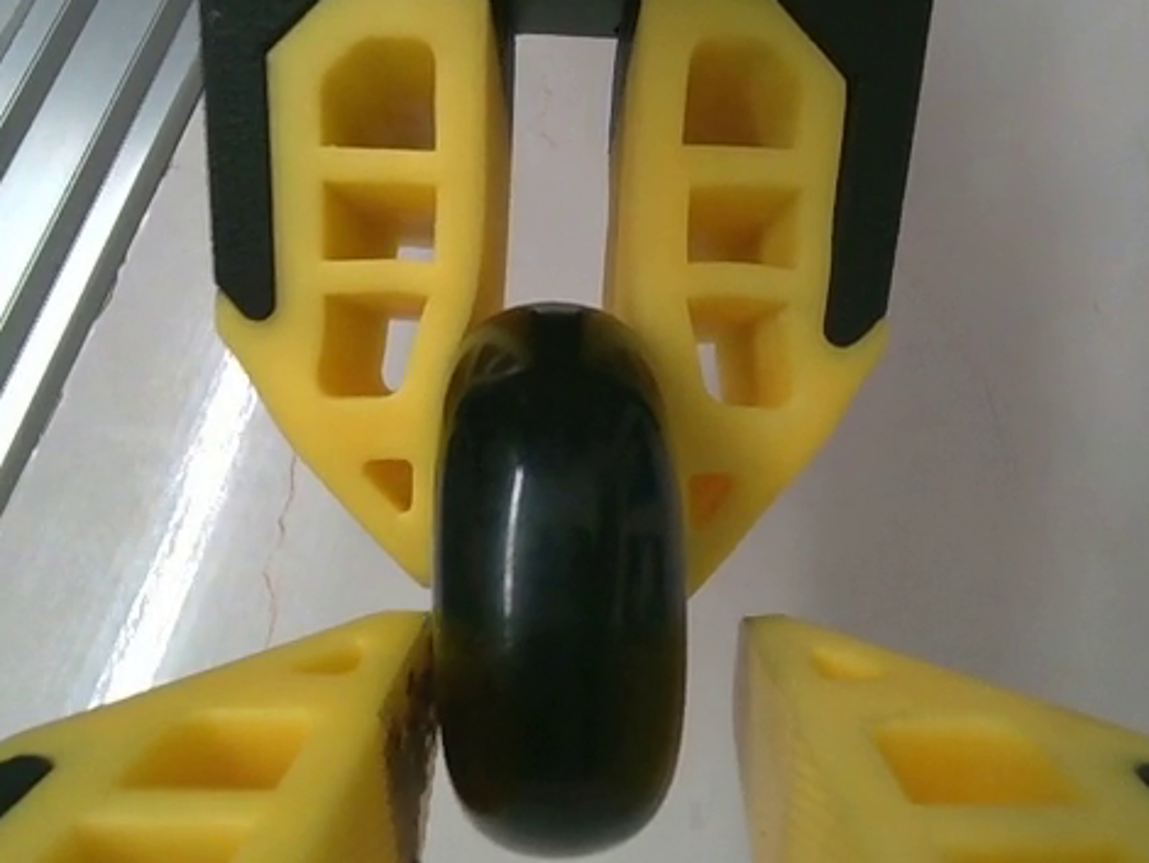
(1) Measure the glossy black round disc at pixel (561, 583) for me, longest side. Measure in cm. Round it.
Solution: 5 cm
(2) Am I right that the glossy black round disc at pixel (561, 583) is wider than 1 cm? Reply YES or NO.
Solution: YES
